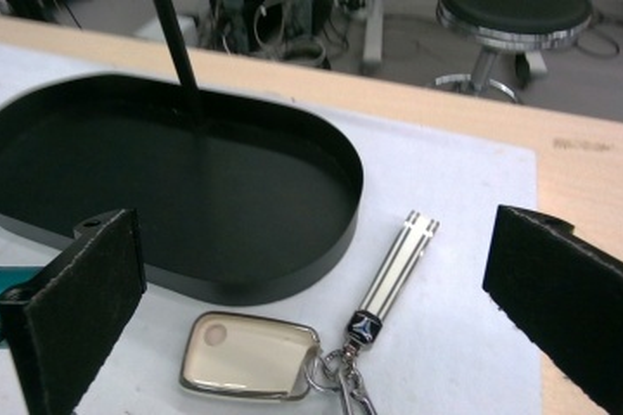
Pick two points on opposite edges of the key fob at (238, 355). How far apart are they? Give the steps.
Real size ≈ 5.9 cm
Edges: (188, 347), (304, 367)
Apparent size = √((304 − 188)² + (367 − 347)²) = 118 px
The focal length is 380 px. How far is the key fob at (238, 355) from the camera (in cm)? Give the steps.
Distance = focal length × real size / apparent size = 380 × 5.9 / 118 = 19.0 cm
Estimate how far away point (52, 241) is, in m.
0.24
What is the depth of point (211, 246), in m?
0.25
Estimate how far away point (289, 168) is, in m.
0.28
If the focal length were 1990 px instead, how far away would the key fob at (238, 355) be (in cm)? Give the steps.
Distance = focal length × real size / apparent size = 1990 × 5.9 / 118 = 99.5 cm
